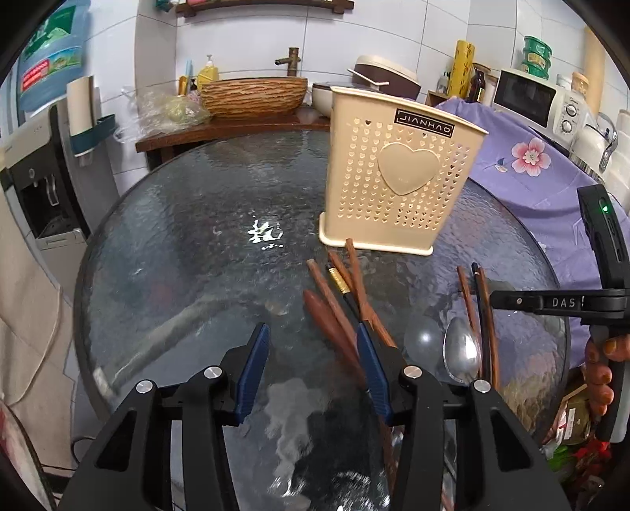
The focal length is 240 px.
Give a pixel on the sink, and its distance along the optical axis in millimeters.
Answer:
(254, 92), 570 millimeters

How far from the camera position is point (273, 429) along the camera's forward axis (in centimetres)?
12.9

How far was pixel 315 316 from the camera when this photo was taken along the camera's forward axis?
185 mm

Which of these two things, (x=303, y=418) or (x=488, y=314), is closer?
(x=303, y=418)

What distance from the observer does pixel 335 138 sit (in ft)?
0.569

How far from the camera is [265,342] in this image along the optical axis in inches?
4.25

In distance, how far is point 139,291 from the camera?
190 mm

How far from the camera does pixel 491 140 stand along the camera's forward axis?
2.118 feet

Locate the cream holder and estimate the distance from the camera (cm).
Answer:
(398, 173), 18.9 cm

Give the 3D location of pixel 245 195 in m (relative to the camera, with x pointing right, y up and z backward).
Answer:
(-0.097, 0.098, -0.322)

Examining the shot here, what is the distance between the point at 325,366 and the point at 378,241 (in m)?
0.144

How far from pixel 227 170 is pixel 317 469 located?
432 millimetres

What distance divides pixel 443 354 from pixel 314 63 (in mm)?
1200

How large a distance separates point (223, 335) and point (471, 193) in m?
0.528

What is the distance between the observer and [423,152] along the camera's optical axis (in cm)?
17.3

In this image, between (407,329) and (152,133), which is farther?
(152,133)

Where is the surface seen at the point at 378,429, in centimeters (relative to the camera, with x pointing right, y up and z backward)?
(4.4, -11.3, -13.3)

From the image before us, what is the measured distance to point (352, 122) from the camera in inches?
6.30
